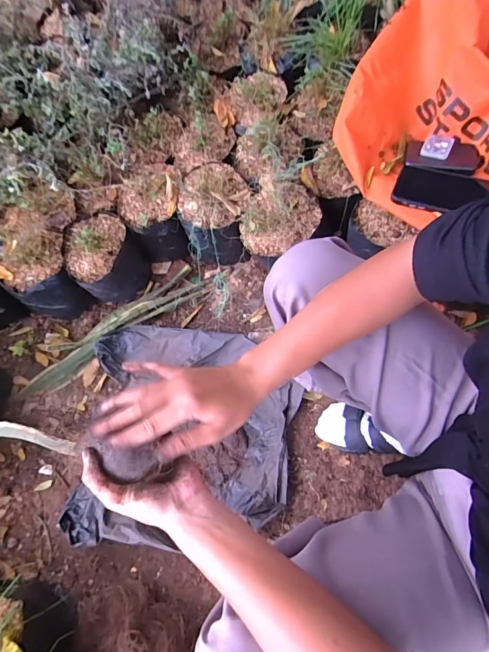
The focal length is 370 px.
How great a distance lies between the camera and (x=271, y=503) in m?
0.67

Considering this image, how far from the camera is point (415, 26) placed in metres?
0.61

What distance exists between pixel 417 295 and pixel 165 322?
2.032 ft

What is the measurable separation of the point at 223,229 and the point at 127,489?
20.95 inches

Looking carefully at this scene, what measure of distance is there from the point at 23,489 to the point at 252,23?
3.659 ft

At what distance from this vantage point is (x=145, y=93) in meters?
0.81

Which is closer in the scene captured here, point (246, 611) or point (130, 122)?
point (246, 611)

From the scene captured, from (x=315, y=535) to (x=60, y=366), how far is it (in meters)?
0.68

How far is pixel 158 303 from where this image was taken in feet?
2.84

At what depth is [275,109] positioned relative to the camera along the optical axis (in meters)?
0.78

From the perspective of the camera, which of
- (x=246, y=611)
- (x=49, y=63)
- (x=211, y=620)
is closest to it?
(x=246, y=611)

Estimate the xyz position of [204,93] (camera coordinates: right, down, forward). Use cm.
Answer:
(-9.0, -51.0, 83.0)

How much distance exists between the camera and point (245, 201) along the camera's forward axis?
2.397 ft

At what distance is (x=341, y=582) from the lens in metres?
0.36

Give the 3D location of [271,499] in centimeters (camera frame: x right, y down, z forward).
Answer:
(5.0, 32.3, 67.9)

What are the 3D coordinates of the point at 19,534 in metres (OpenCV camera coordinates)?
(-0.455, 0.422, 0.727)

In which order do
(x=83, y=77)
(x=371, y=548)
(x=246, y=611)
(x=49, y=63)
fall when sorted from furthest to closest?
1. (x=49, y=63)
2. (x=83, y=77)
3. (x=371, y=548)
4. (x=246, y=611)

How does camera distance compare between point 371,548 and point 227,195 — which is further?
point 227,195

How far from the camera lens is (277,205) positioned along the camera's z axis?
689mm

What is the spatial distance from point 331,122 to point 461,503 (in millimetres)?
682

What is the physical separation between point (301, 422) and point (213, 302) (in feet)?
1.11

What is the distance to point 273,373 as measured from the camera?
0.36 metres

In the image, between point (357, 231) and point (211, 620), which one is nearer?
point (211, 620)
